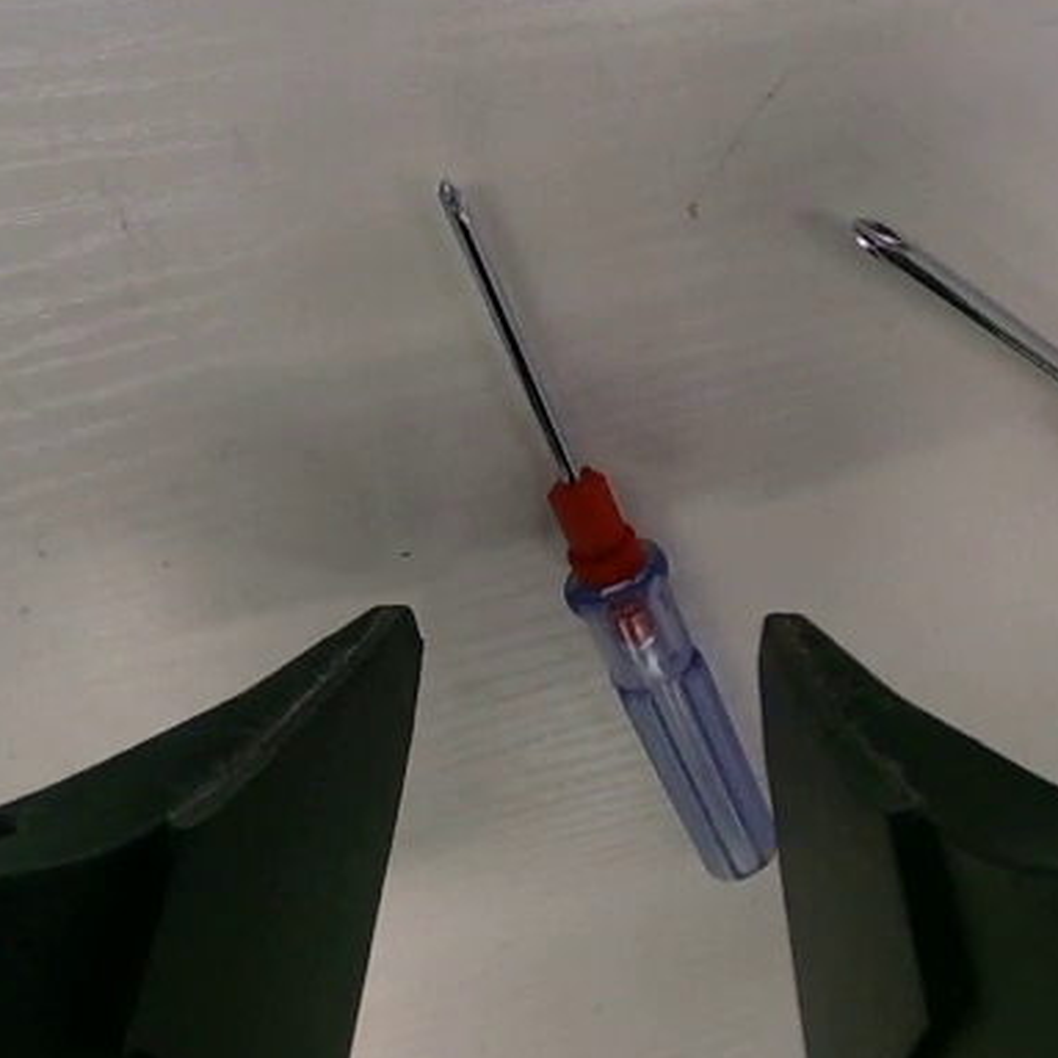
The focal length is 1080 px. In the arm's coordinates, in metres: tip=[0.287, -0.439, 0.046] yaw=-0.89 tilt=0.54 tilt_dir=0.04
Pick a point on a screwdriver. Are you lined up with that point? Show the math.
Screwdriver: pixel (620, 575)
Where the gripper would land: (567, 604)
Gap right in the image ≈ 0.007 m
Gap up in the image ≈ 0.005 m
Image right, in the arm's axes = (cos(yaw), sin(yaw)) = (cos(-0.89), sin(-0.89)) = (0.629, -0.777)
Image up, in the arm's axes = (-sin(yaw), cos(yaw)) = (0.777, 0.629)
Move = gap right × image right + gap up × image up = 0.007 × (0.629, -0.777) + 0.005 × (0.777, 0.629) = (0.008, -0.002) m
Goal = tip + move = (0.287, -0.439) + (0.008, -0.002) = (0.295, -0.441) m
Length of the move = √(0.008² + (-0.002)²) = 0.008 m
Lined up (within 0.02 m)? 0.008 < 0.02, so yes
